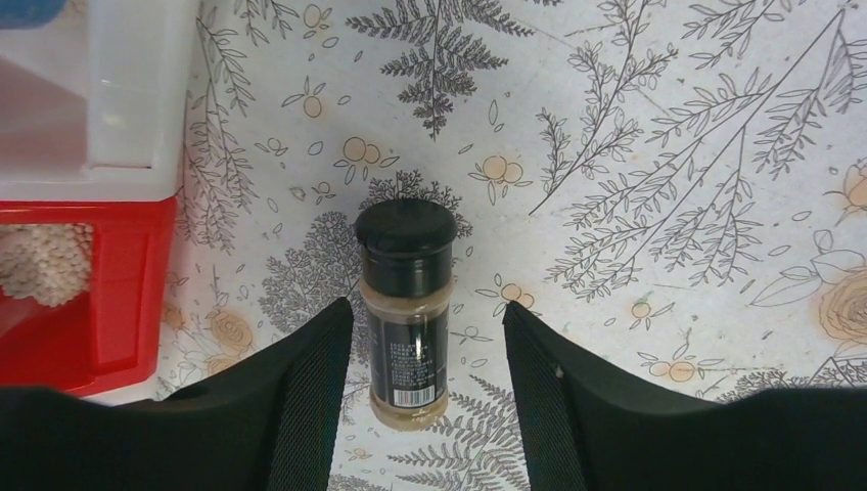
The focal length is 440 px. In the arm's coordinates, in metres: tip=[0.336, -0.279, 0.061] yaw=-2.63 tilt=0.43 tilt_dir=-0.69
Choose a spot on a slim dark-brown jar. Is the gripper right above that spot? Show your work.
Slim dark-brown jar: at (405, 227)
Going straight down, the gripper lands at: (439, 273)
Error right in the picture ≈ -0.014 m
Error up in the picture ≈ 0.017 m
Picture right, in the arm's axes = (cos(yaw), sin(yaw)) = (cos(-2.63), sin(-2.63)) = (-0.872, -0.490)
Picture up, in the arm's axes = (-sin(yaw), cos(yaw)) = (0.490, -0.872)
Move = error right · picture right + error up · picture up = -0.014 · (-0.872, -0.490) + 0.017 · (0.490, -0.872) = (0.021, -0.008) m
Goal = tip + move = (0.336, -0.279) + (0.021, -0.008) = (0.357, -0.287) m
Distance to move = √(0.021² + (-0.008)²) = 0.022 m
Lined up (within 0.02 m)? 0.022 ≥ 0.02, so no
